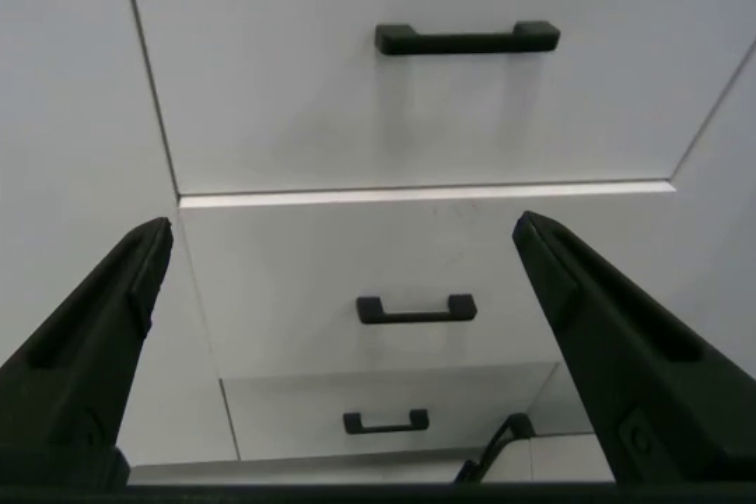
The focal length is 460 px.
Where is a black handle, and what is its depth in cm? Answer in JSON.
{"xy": [534, 37], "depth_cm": 25.6}
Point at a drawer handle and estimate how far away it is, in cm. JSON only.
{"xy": [368, 307], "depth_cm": 39.0}
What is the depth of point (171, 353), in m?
0.430
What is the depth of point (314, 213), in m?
0.334
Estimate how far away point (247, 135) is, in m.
0.298
